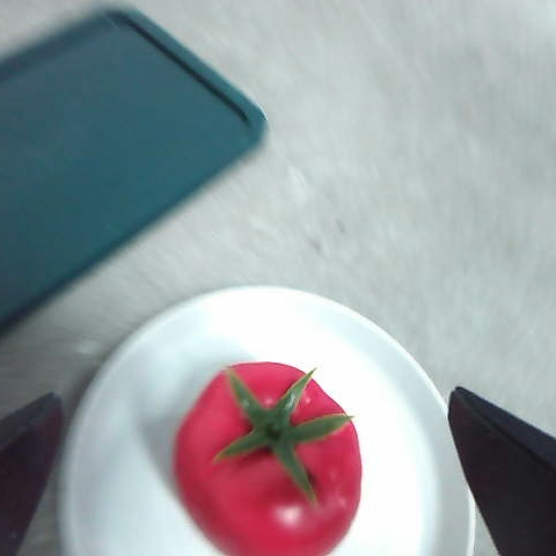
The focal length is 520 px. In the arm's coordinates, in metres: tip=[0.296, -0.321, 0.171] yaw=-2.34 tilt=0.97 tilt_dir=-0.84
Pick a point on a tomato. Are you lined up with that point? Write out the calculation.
Tomato: at (268, 485)
Where the gripper would land if lowered straight down: (235, 495)
Error right in the image ≈ 0.012 m
Error up in the image ≈ 0.003 m
Image right, in the arm's axes = (cos(yaw), sin(yaw)) = (cos(-2.34), sin(-2.34)) = (-0.696, -0.718)
Image up, in the arm's axes = (-sin(yaw), cos(yaw)) = (0.718, -0.696)
Move = error right × image right + error up × image up = 0.012 × (-0.696, -0.718) + 0.003 × (0.718, -0.696) = (-0.006, -0.011) m
Goal = tip + move = (0.296, -0.321) + (-0.006, -0.011) = (0.290, -0.332) m
Length of the move = √((-0.006)² + (-0.011)²) = 0.013 m
Lined up (within 0.02 m)? 0.013 < 0.02, so yes
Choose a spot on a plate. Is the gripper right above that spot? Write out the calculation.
Plate: at (122, 509)
Where the gripper would land if lowered straight down: (235, 495)
Error right in the image ≈ -0.047 m
Error up in the image ≈ 0.004 m
Image right, in the arm's axes = (cos(yaw), sin(yaw)) = (cos(-2.34), sin(-2.34)) = (-0.696, -0.718)
Image up, in the arm's axes = (-sin(yaw), cos(yaw)) = (0.718, -0.696)
Move = error right × image right + error up × image up = -0.047 × (-0.696, -0.718) + 0.004 × (0.718, -0.696) = (0.036, 0.031) m
Goal = tip + move = (0.296, -0.321) + (0.036, 0.031) = (0.332, -0.290) m
Length of the move = √(0.036² + 0.031²) = 0.048 m
Lined up (within 0.02 m)? 0.048 ≥ 0.02, so no
